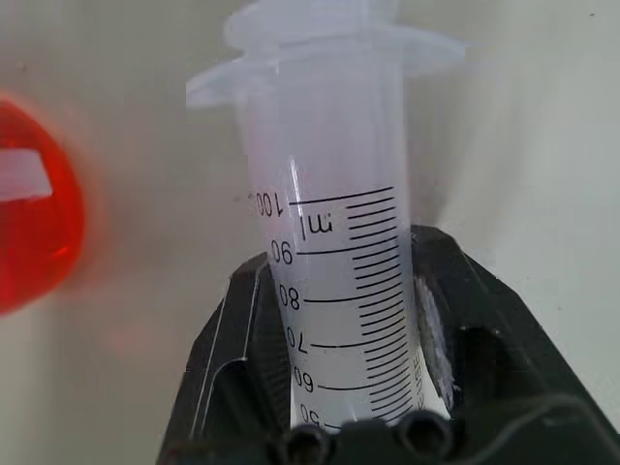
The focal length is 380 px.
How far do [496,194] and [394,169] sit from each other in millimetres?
38

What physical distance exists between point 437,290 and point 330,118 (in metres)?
0.038

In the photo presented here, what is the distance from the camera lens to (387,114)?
73mm

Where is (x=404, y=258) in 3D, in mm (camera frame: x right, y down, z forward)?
(21, 6, 81)

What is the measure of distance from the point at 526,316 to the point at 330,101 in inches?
2.03

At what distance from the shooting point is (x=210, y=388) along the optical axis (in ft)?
0.197

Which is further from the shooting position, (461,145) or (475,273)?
(461,145)

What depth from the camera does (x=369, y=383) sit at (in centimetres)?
8.1

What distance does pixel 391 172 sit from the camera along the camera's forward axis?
0.247 feet

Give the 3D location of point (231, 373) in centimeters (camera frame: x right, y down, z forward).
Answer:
(-1.2, 2.3, 6.3)

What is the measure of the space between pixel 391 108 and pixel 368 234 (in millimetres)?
25

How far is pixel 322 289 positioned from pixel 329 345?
0.041 feet

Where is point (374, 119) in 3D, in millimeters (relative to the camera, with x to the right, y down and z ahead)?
(13, -22, 73)

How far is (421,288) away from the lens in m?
0.080

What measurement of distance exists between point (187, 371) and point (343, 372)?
1.31 inches

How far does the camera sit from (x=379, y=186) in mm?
75

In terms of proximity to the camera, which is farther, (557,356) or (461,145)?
(461,145)

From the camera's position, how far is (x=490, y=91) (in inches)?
3.55

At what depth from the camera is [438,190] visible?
0.097m

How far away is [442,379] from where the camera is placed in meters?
0.069

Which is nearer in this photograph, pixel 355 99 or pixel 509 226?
pixel 355 99
